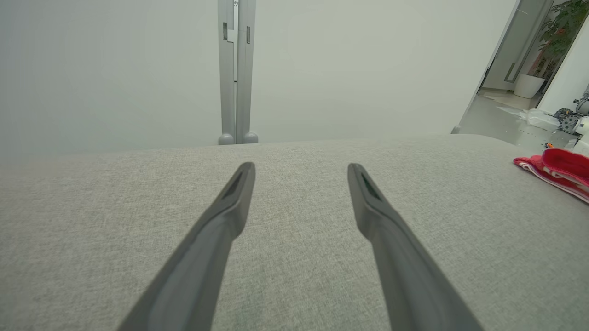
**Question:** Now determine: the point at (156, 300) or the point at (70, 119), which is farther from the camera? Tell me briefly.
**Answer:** Farther: the point at (70, 119)

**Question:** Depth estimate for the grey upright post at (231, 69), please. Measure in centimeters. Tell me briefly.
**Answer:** 52.7 cm or so.

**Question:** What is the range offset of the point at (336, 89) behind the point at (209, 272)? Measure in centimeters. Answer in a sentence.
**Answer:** That's about 59.4 cm.

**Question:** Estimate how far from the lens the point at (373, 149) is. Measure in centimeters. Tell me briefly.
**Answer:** Depth: 32.9 cm.

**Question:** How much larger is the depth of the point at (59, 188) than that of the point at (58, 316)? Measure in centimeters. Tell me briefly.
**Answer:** 7.9 cm farther.

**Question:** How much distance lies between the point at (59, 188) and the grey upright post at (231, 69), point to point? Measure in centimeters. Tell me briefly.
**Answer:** Approximately 42.2 cm.

